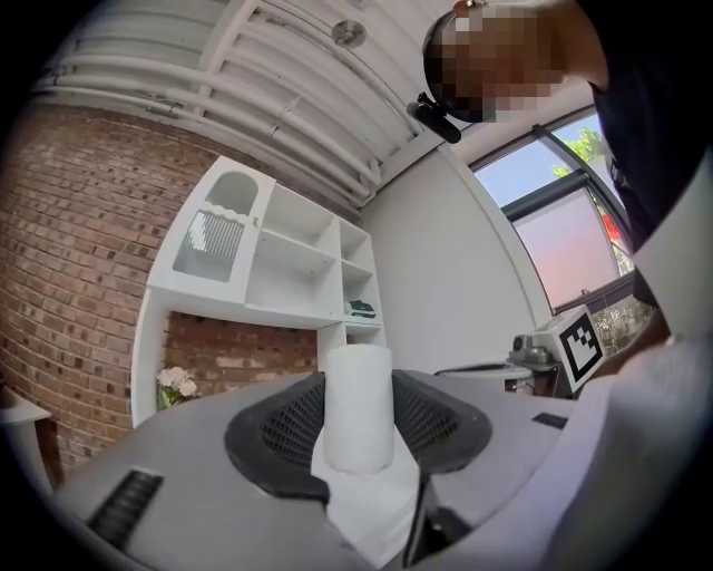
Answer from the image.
> Compute the depth of pixel (204, 336) in camera coordinates. Answer in cm. A rough figure will do. Just the number.
58
> I need the actual distance from pixel (204, 336) to pixel (499, 187), not the on-screen one. Answer in cm. A rough figure will do. Just the number.
238
> Depth to pixel (311, 293), please. Answer in cm. A rough figure will do. Just the number.
100
